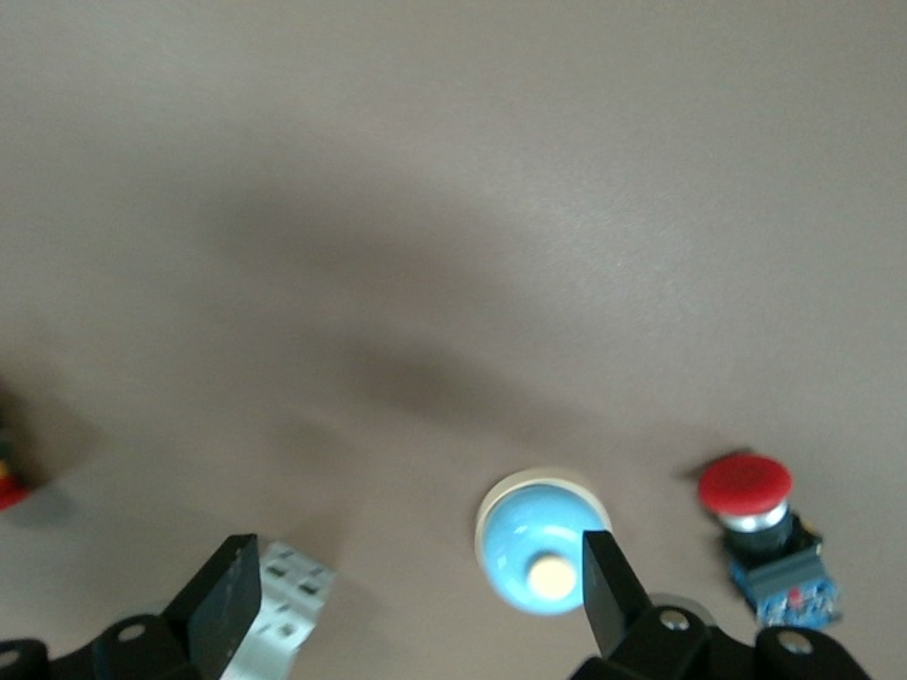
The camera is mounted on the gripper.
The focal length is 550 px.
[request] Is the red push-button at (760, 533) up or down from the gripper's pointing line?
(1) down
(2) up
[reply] (1) down
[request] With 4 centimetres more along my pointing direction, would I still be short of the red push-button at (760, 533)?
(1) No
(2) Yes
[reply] (2) Yes
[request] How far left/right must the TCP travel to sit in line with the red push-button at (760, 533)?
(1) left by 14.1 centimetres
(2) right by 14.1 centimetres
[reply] (2) right by 14.1 centimetres
